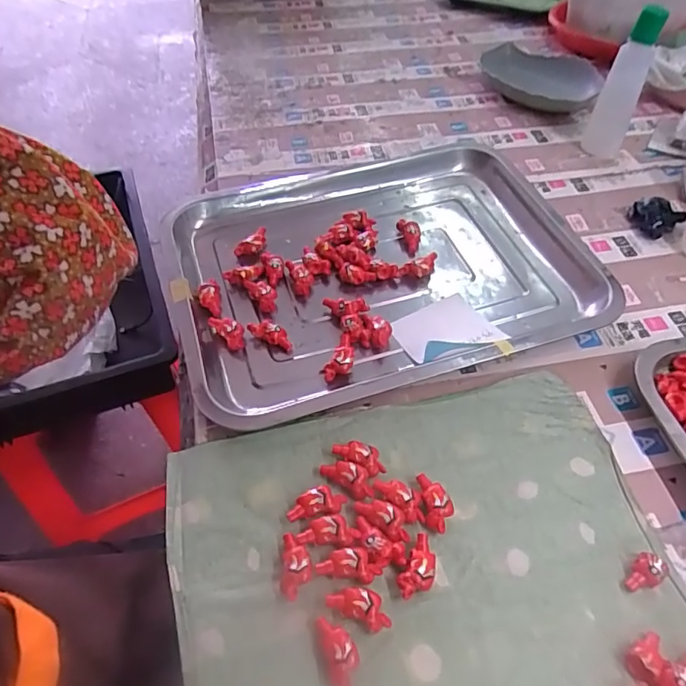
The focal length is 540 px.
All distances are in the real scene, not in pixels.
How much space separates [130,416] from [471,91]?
40.22 inches

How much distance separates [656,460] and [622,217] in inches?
10.05

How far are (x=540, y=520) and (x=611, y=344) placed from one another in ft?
0.555

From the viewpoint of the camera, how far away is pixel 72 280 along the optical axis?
19.1 cm

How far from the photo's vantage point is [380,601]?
0.307 m

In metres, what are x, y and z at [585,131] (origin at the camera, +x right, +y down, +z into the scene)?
(0.270, -0.236, 0.605)

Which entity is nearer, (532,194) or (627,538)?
(627,538)

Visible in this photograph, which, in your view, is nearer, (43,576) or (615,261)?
(43,576)

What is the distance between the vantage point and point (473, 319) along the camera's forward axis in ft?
1.461

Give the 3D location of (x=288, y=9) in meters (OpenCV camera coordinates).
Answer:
(-0.090, -0.547, 0.876)

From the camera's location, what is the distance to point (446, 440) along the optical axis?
14.94 inches

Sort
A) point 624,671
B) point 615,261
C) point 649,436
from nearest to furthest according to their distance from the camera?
point 624,671
point 649,436
point 615,261

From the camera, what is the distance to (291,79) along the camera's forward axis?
0.720 metres

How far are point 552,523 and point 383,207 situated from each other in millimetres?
326

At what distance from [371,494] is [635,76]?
48.3cm

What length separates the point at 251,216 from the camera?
514mm

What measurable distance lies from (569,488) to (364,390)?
0.152 metres

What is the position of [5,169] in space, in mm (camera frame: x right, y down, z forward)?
(-116, -60, 182)

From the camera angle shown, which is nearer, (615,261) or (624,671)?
(624,671)

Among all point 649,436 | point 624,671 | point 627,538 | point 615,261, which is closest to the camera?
point 624,671

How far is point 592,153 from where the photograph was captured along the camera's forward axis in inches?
23.33

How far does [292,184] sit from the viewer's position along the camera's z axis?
528 millimetres

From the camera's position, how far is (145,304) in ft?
2.592
